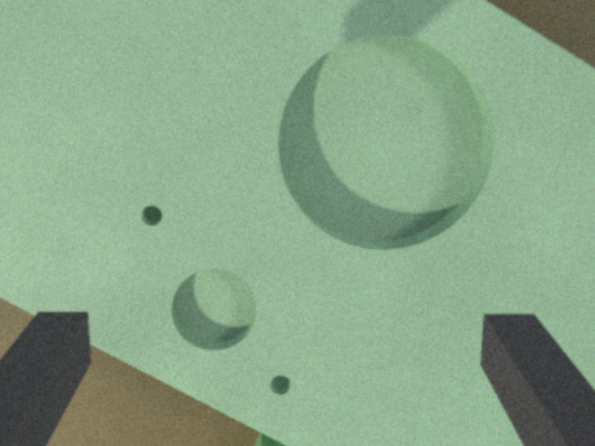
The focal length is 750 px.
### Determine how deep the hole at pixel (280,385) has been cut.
0.3cm

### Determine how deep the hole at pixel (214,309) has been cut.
0.5cm

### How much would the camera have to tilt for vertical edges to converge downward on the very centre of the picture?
13 deg

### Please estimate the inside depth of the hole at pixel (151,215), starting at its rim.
0.5cm

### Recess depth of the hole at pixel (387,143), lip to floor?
0.8cm

